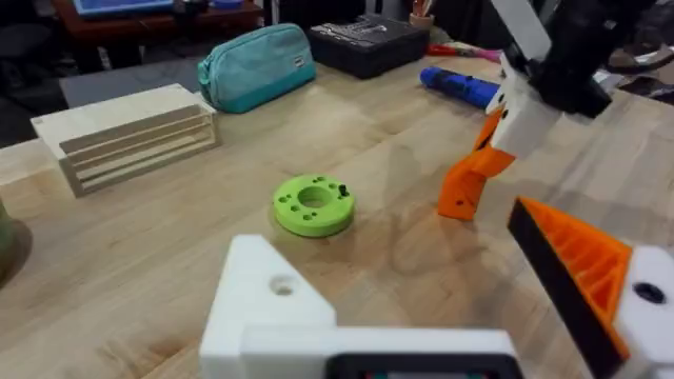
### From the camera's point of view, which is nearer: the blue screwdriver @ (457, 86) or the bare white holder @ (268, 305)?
the bare white holder

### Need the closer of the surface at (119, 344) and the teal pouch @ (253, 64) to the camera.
the surface at (119, 344)

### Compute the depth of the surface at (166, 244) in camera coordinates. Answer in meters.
0.380m

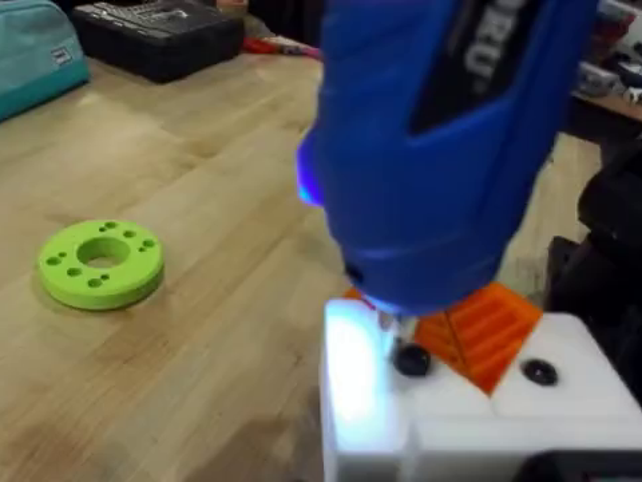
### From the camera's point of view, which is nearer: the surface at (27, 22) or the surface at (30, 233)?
the surface at (30, 233)

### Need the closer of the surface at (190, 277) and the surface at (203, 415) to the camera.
the surface at (203, 415)

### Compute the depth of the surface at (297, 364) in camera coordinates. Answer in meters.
0.346m

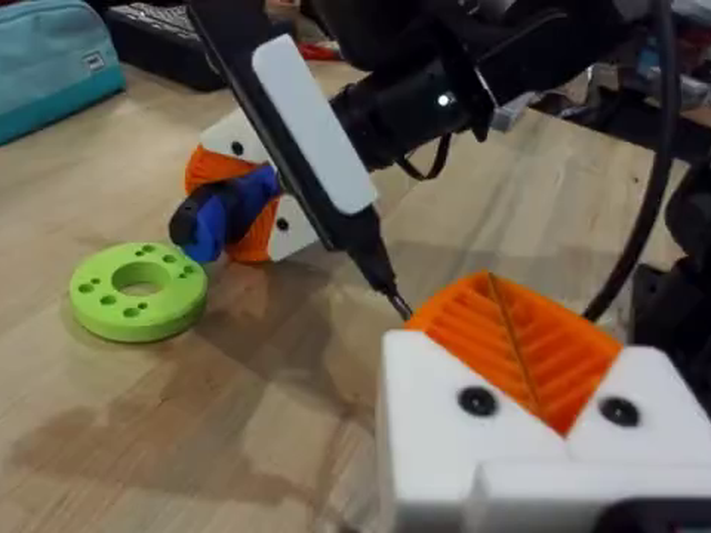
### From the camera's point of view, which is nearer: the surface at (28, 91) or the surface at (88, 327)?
the surface at (88, 327)

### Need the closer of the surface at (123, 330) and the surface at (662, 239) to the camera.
the surface at (123, 330)

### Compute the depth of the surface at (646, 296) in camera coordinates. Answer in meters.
0.480m

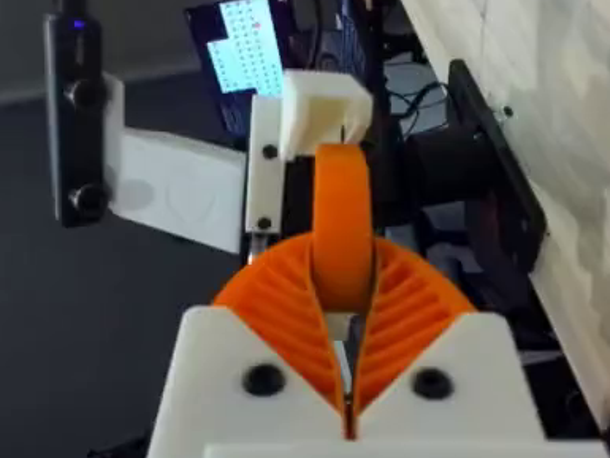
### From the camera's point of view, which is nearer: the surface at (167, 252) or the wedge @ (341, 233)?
the wedge @ (341, 233)

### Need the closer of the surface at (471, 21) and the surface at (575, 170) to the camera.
the surface at (575, 170)

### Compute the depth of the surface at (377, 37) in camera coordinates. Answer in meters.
0.940m

